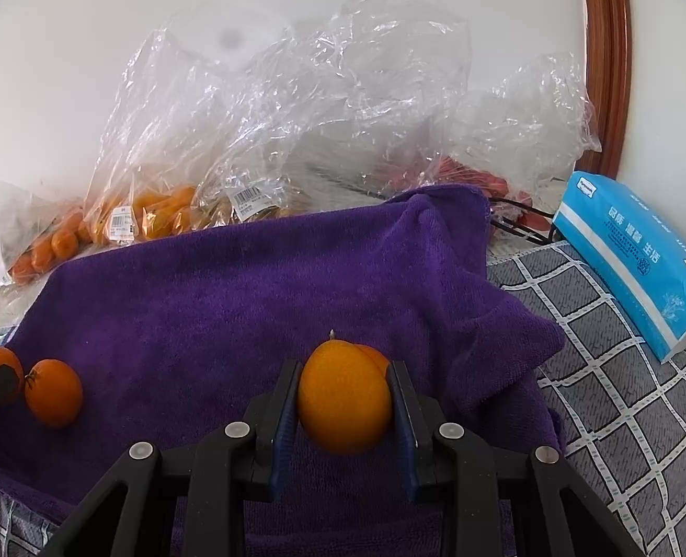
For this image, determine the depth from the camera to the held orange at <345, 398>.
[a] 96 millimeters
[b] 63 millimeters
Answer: [a]
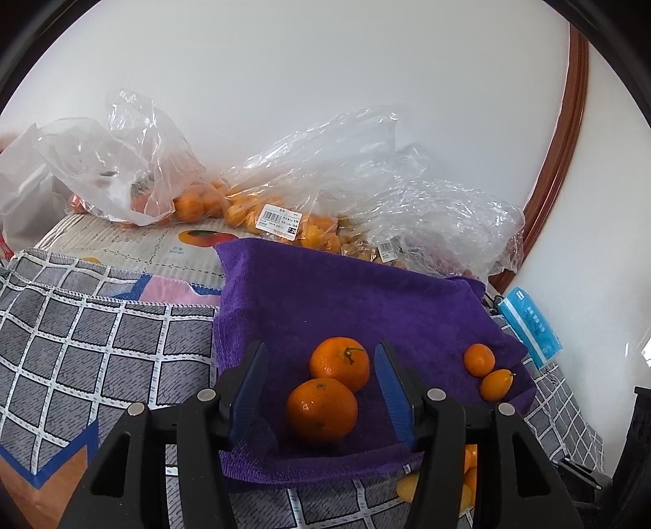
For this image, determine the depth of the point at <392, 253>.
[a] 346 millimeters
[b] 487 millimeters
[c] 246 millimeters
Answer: [a]
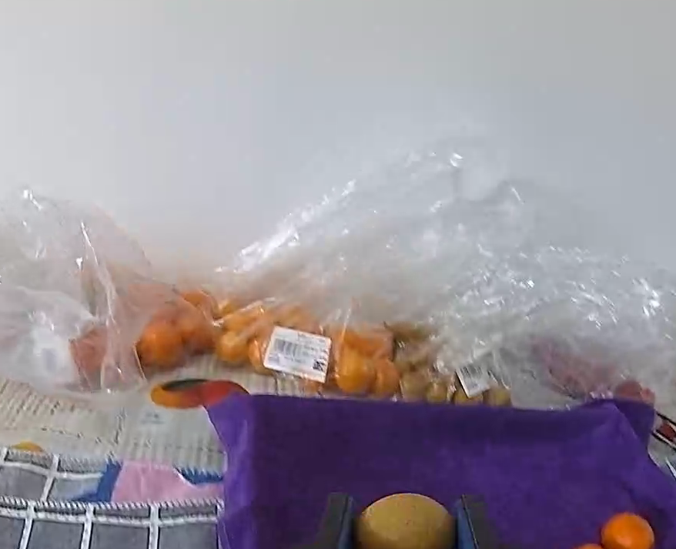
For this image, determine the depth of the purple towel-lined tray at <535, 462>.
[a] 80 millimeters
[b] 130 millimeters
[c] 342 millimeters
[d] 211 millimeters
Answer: [c]
